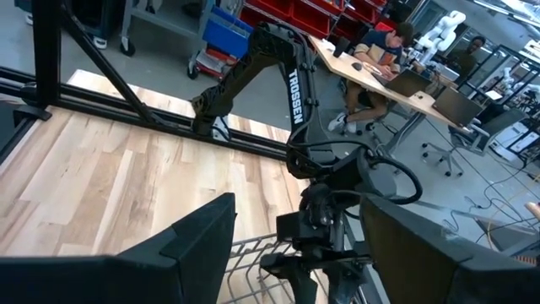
### Judging from the image, how far is the spot at (360, 275) from the spot at (171, 19) (m)? Tell me briefly.
Roughly 2.57 m in a straight line.

### Distance from camera: which is greater, the spot at (360, 275) or the spot at (171, 19)? Answer in a sentence.
That's the spot at (171, 19).

### Distance from camera to the spot at (488, 172): does it exceed 7 m? (yes/no)
no

